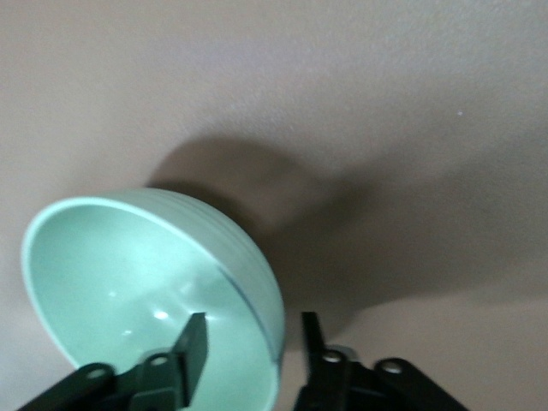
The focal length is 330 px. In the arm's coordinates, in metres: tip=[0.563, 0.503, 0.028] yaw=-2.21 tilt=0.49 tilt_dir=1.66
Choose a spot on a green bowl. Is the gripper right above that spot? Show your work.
Green bowl: pixel (121, 265)
Going straight down, the gripper lands at: (275, 291)
Error right in the image ≈ -0.081 m
Error up in the image ≈ 0.017 m
Image right, in the arm's axes = (cos(yaw), sin(yaw)) = (cos(-2.21), sin(-2.21)) = (-0.597, -0.803)
Image up, in the arm's axes = (-sin(yaw), cos(yaw)) = (0.803, -0.597)
Move = error right * image right + error up * image up = -0.081 * (-0.597, -0.803) + 0.017 * (0.803, -0.597) = (0.062, 0.055) m
Goal = tip + move = (0.563, 0.503) + (0.062, 0.055) = (0.625, 0.558) m
Length of the move = sqrt(0.062^2 + 0.055^2) = 0.083 m
Lined up (within 0.02 m)? 0.083 >= 0.02, so no
